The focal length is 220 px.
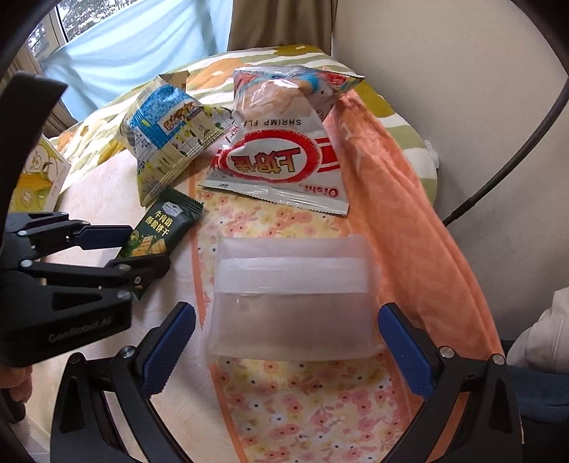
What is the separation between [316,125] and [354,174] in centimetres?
4.5

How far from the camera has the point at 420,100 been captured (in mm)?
498

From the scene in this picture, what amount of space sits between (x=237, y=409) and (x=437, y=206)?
2.413 feet

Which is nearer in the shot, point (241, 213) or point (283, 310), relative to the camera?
point (283, 310)

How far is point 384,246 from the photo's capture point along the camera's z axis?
0.397 ft

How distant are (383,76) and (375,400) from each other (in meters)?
0.959

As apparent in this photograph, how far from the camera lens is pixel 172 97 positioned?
0.133 metres

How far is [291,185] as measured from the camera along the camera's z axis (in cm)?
14.8

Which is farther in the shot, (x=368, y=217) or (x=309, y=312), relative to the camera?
(x=368, y=217)

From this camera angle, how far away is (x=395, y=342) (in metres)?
0.082

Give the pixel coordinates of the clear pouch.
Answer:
[292,303]

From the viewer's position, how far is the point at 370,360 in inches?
4.29

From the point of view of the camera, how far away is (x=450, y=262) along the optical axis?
76 millimetres

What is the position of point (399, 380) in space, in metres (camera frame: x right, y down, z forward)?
(0.071, 0.085, 0.101)

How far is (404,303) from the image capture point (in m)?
0.103

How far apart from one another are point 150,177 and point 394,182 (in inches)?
7.10

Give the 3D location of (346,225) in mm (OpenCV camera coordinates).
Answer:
(42, -11, 146)
